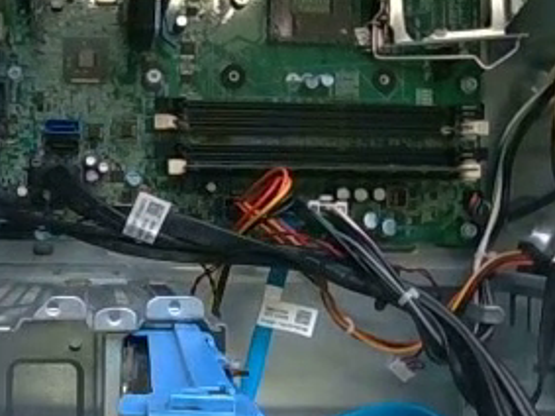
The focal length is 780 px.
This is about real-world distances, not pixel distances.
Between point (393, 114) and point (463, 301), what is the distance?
93 mm

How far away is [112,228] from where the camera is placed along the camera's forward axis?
0.302m

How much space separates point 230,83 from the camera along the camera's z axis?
37.7 centimetres

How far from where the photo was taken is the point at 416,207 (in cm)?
39.9

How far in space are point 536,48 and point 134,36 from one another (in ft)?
0.627

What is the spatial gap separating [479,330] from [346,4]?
0.166 m

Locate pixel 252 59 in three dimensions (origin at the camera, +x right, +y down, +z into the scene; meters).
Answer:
(-0.013, -0.072, 0.380)

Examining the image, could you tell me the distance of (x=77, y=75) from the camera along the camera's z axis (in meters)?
0.359

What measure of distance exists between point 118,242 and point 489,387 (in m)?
0.150

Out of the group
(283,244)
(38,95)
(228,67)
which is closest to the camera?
(283,244)

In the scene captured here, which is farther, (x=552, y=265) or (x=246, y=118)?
(x=246, y=118)

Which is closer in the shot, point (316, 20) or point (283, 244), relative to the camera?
point (283, 244)

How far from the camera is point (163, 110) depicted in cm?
35.2

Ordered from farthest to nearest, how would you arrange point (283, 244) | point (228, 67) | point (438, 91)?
point (438, 91)
point (228, 67)
point (283, 244)

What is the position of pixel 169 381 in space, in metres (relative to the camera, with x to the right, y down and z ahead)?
(-0.022, 0.036, 0.161)

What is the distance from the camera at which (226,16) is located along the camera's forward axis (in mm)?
377

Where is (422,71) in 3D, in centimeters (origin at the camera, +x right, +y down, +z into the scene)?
(7.0, -6.7, 40.0)

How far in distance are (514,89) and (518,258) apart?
0.093 metres

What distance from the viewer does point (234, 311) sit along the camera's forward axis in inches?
15.26

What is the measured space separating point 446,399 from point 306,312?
11.9cm

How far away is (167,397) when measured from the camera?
14.6 cm

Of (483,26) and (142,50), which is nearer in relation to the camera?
(142,50)

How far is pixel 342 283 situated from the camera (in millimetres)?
332
